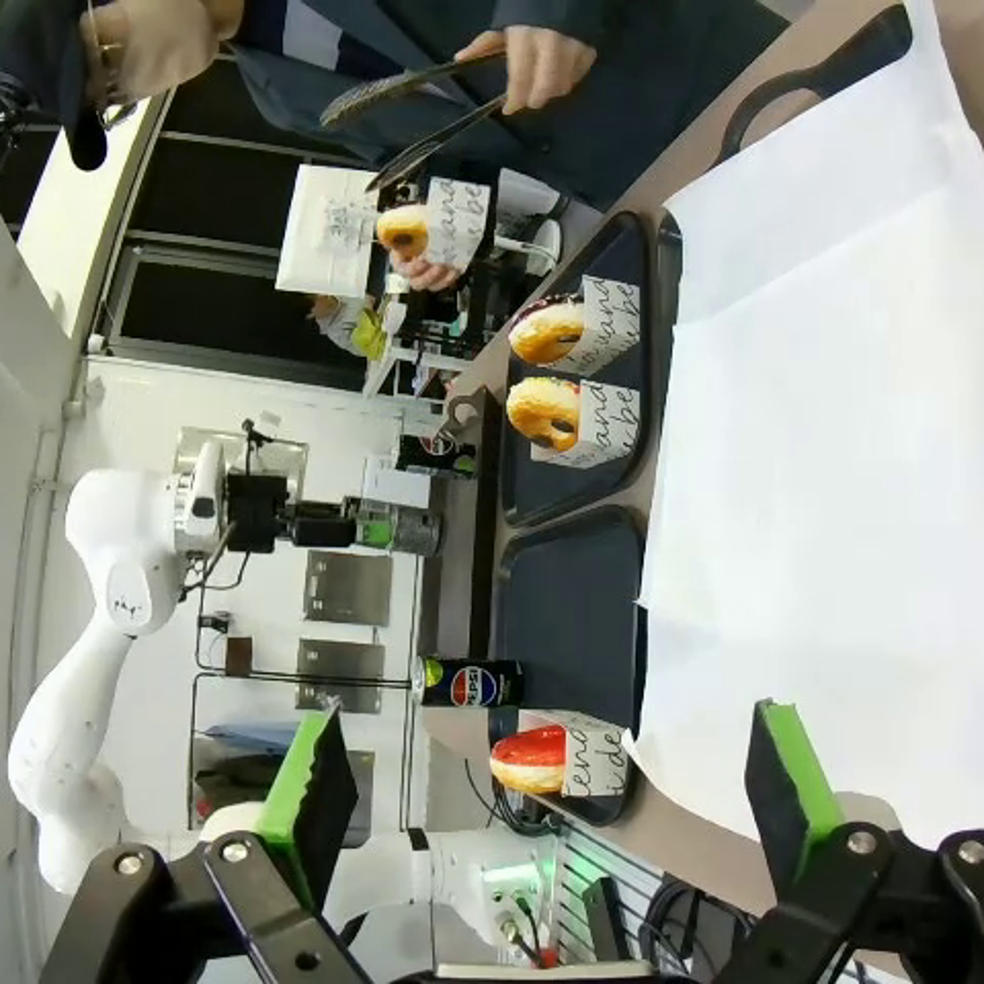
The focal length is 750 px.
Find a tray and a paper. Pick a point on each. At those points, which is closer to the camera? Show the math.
Tray: at (568, 620), depth ≈ 66.8 cm
Paper: at (855, 527), depth ≈ 33.6 cm
Compare the depths: 33.6 < 66.8
Answer: paper
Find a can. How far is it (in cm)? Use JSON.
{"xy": [439, 681], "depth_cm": 74.2}
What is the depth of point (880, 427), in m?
0.33
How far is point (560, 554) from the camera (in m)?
0.71
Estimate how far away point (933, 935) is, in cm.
8.2
